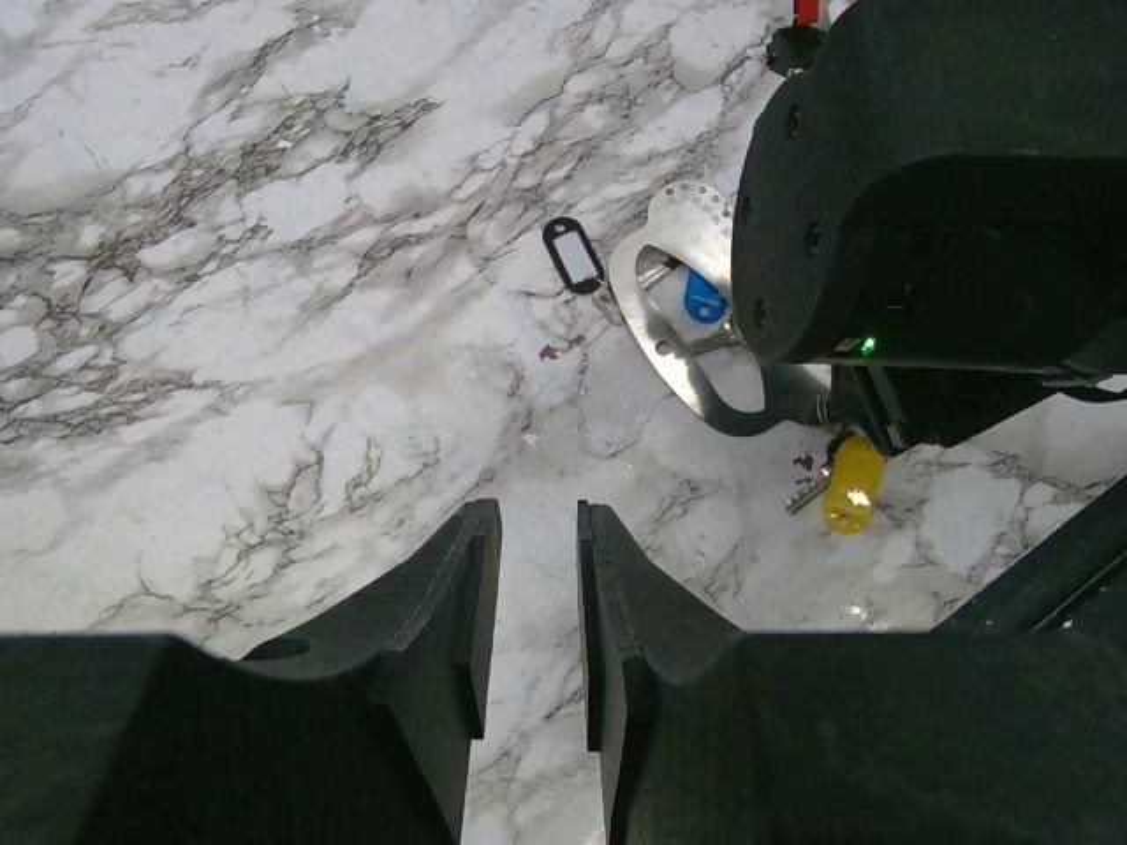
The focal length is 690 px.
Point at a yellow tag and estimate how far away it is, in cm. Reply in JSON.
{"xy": [858, 465], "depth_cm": 31.5}
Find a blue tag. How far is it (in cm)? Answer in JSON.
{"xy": [707, 307], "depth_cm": 35.6}
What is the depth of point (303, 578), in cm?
31.0
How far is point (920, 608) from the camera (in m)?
0.313
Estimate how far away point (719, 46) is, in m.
0.417
